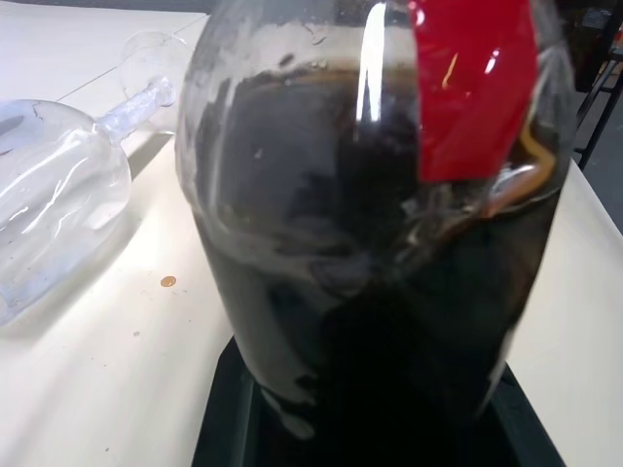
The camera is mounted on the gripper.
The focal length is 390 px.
Question: Does the surface at (8, 205) or the surface at (191, 235) sit farther from the camera? Answer in a sentence.
Answer: Of the surface at (8, 205) and the surface at (191, 235), the more distant from the viewpoint is the surface at (191, 235).

Question: From the camera's point of view, which is nearer: the surface at (533, 431) or the surface at (31, 269)? Answer in a sentence.
Answer: Of the surface at (31, 269) and the surface at (533, 431), the one nearer the lens is the surface at (533, 431).

Question: Can you tell how far the surface at (110, 148) is from the camera? Answer in a sentence.
Answer: The distance from the camera to the surface at (110, 148) comes out to 180 millimetres.

Question: From where this photo was taken, how far away is the surface at (24, 196)? Answer in a sentence.
Answer: Relative to the camera, the surface at (24, 196) sits at a depth of 152 millimetres.

Question: Please tell me the depth of the surface at (160, 175) as seen from the camera. Answer in a sentence.
Answer: In this image, the depth of the surface at (160, 175) is roughly 225 millimetres.

